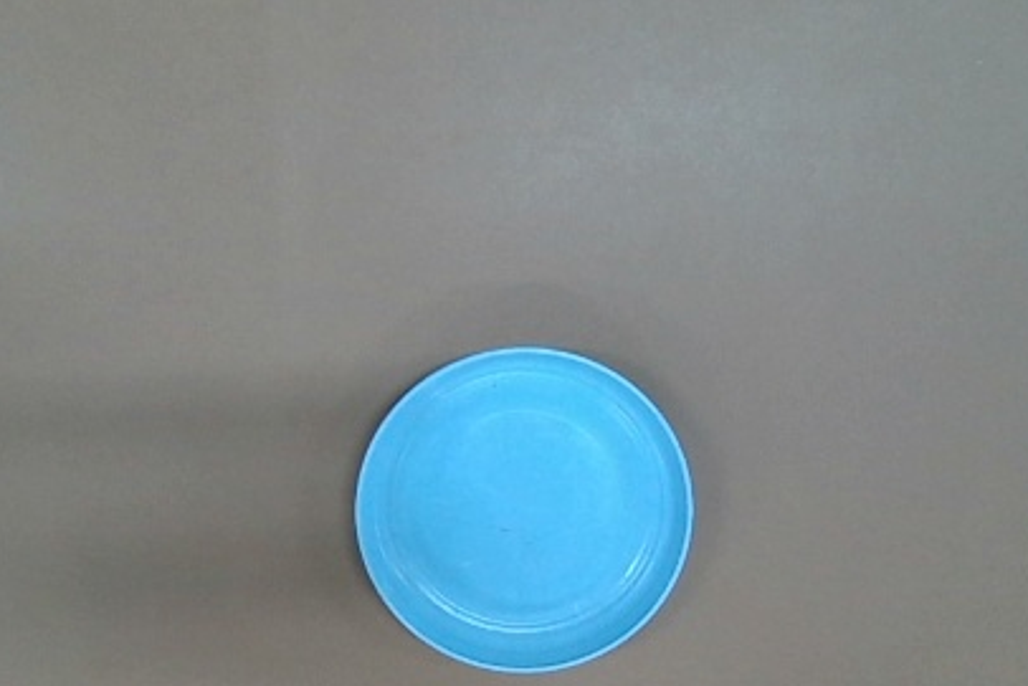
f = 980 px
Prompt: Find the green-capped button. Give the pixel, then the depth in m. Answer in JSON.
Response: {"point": null, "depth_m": null}

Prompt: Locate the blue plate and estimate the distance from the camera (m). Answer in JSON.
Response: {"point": [525, 510], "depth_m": 0.59}

